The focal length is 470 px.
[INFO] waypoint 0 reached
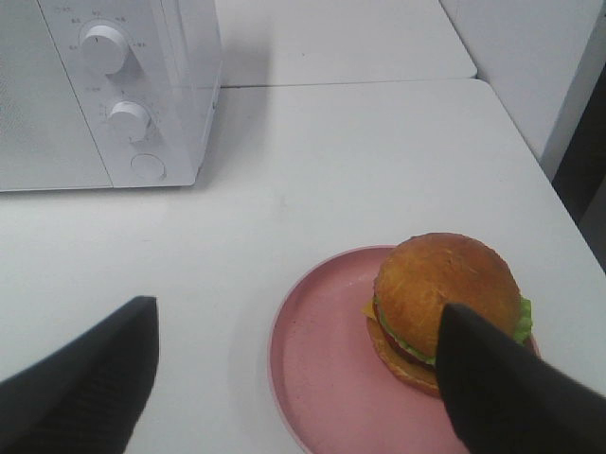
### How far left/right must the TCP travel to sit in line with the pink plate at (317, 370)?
Right by 0.015 m.

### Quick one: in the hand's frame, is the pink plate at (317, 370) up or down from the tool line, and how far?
Down by 0.181 m.

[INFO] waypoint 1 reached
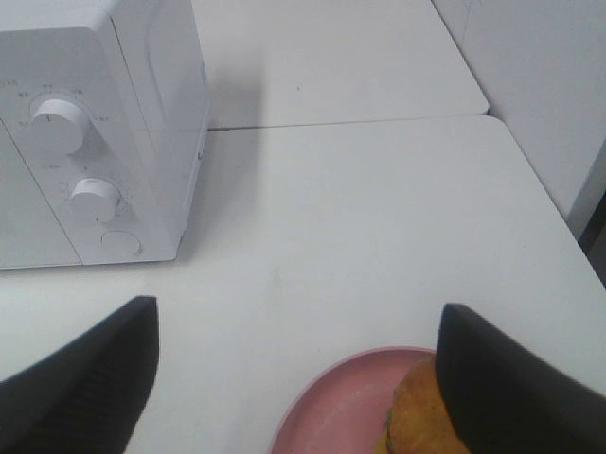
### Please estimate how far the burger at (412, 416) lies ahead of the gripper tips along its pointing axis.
0.118 m.

